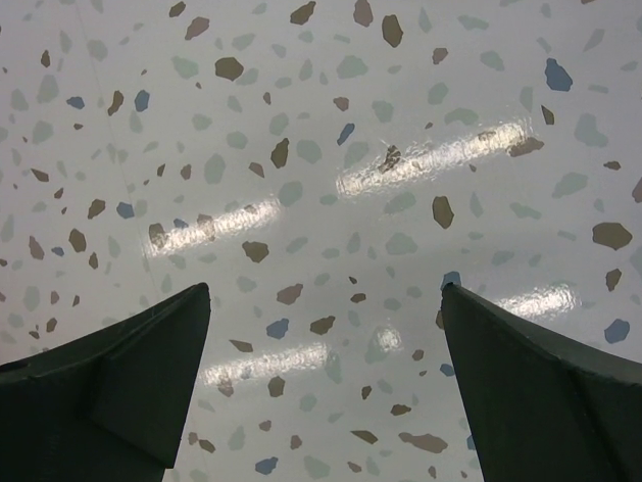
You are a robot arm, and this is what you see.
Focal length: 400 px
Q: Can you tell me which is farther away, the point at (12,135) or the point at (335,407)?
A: the point at (12,135)
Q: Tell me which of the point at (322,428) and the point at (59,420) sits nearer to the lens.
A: the point at (59,420)
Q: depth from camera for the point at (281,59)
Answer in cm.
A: 27.1 centimetres
